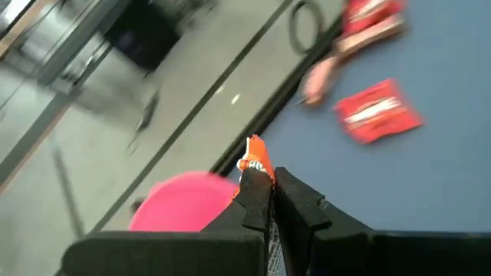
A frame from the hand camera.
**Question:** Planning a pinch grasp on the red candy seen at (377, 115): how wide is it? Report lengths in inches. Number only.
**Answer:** 3.2

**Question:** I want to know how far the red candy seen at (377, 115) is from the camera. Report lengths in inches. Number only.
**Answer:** 11.9

